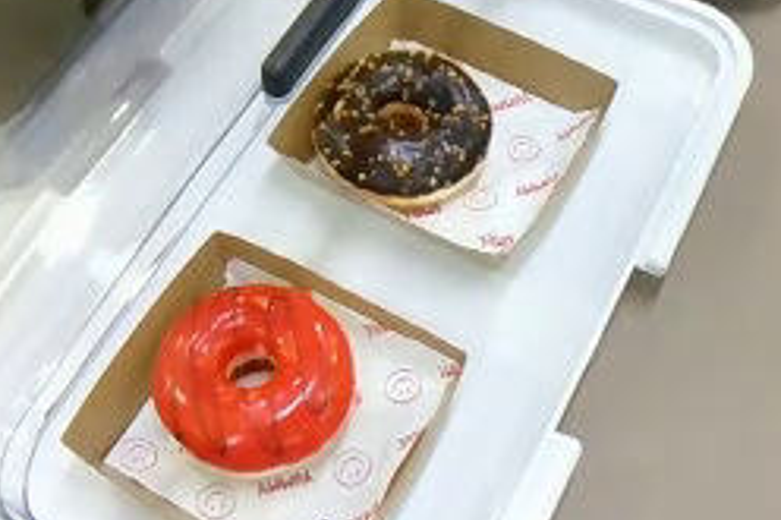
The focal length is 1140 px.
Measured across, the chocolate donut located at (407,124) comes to 4in.
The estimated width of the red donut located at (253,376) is 4in.
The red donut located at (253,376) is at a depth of 20in.
